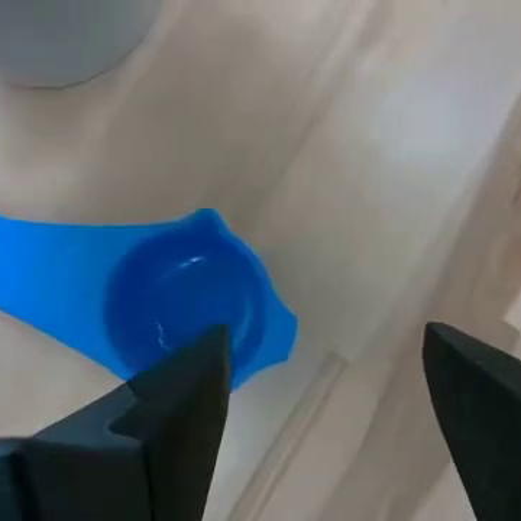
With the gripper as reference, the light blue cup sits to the left.
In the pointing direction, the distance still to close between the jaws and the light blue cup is 51 mm.
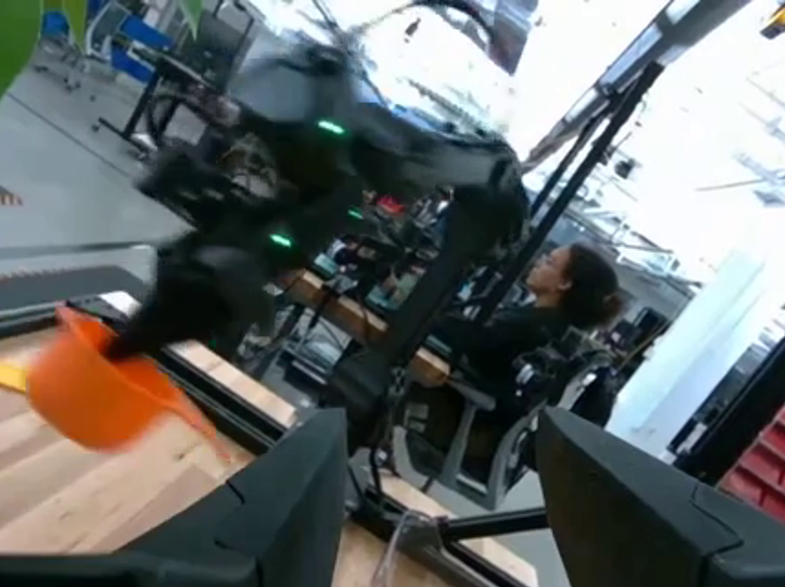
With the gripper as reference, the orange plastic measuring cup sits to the left.
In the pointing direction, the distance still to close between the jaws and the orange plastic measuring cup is 220 mm.
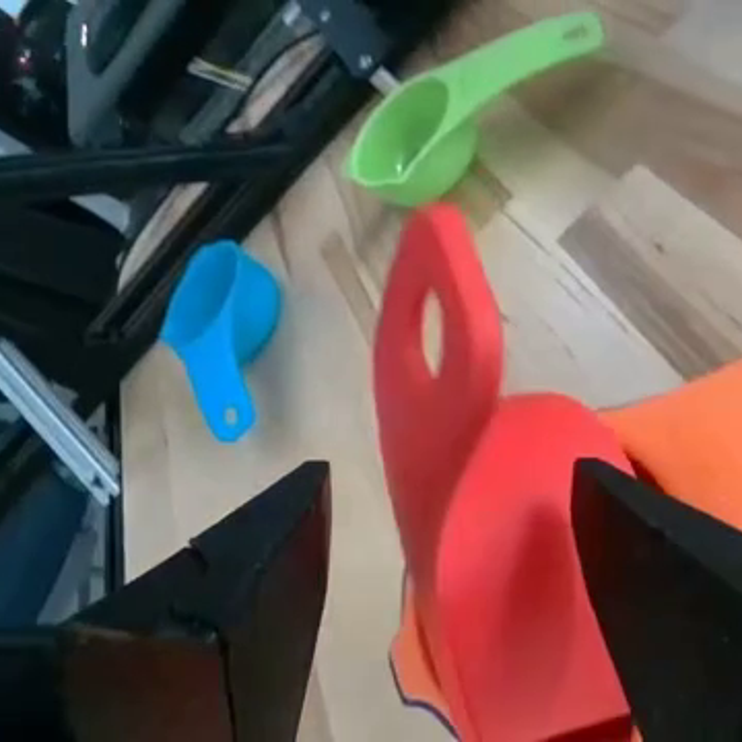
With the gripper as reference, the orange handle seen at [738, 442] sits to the right.
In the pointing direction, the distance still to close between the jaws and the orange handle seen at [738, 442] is 32 mm.
